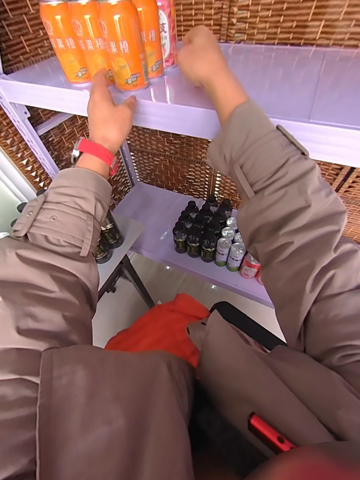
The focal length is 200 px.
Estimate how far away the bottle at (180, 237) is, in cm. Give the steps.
Edge pixels: (180, 224), (180, 253)
Actual size ≈ 12.3 cm
Apparent size = 253 − 224 = 29 px
Distance = focal length × actual size / apparent size = 200 × 12.3 / 29 = 84.8 cm
